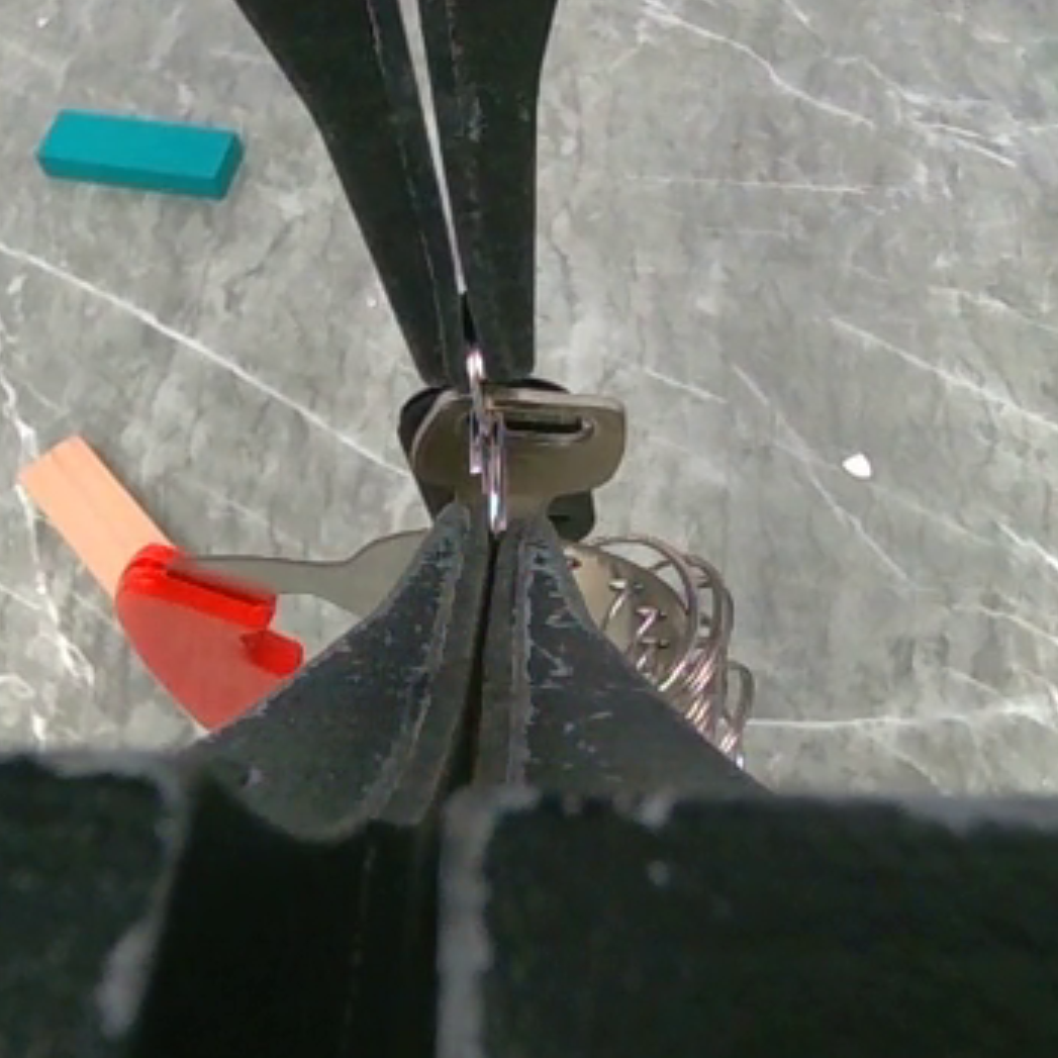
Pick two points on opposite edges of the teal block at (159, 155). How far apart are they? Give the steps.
Actual size ≈ 8.0 cm
Opposite edges: (42, 140), (238, 166)
Size in pixels = √((238 − 42)² + (166 − 140)²) = 198 px
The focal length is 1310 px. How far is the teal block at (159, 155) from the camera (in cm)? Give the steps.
Depth = focal length × actual size / size in pixels = 1310 × 8.0 / 198 = 52.9 cm
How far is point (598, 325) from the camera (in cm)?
46.8
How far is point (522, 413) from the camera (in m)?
0.142
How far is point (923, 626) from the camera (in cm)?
40.4
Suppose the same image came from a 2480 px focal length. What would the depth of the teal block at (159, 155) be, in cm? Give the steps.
Depth = focal length × actual size / size in pixels = 2480 × 8.0 / 198 = 100.2 cm
